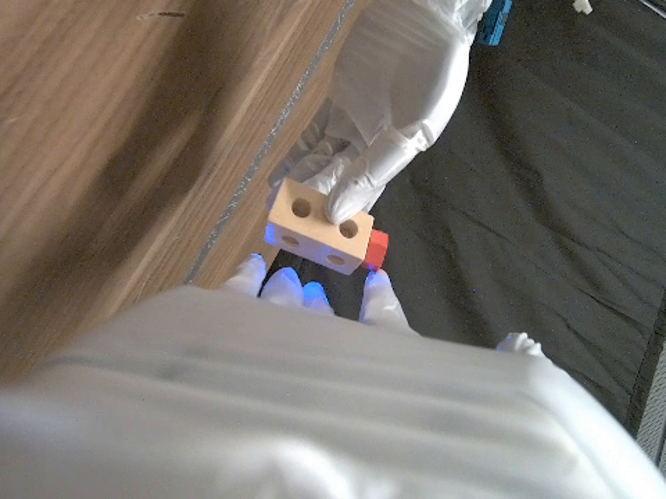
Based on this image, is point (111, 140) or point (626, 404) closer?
point (111, 140)

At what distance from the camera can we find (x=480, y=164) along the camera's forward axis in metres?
0.70

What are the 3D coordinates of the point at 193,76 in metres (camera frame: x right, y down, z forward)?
(-0.111, -0.129, 0.267)

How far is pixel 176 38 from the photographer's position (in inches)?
9.41

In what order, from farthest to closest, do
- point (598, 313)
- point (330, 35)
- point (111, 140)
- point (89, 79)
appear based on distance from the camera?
point (598, 313) → point (330, 35) → point (111, 140) → point (89, 79)

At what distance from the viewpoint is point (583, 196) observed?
2.193ft

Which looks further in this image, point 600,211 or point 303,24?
point 600,211

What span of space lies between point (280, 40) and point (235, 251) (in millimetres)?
260

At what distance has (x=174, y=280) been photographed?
366 millimetres

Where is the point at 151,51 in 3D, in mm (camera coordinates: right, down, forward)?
(-122, -124, 227)

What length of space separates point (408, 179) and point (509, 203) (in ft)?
0.78

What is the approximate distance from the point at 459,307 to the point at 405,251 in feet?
0.52

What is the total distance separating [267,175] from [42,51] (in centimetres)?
28.4

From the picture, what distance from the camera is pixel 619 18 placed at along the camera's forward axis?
74.9cm

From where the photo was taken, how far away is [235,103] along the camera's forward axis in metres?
0.33

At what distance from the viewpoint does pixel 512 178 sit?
2.249 feet

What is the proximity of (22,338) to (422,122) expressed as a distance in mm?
301

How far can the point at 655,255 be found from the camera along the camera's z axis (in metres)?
0.64

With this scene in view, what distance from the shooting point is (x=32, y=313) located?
0.768 feet

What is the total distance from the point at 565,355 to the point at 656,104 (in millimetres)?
629

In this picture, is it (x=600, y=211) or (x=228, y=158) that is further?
(x=600, y=211)

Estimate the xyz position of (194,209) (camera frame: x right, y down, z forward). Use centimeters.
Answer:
(-14.4, -3.8, 34.4)

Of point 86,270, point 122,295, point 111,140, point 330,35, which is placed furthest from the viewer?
point 330,35
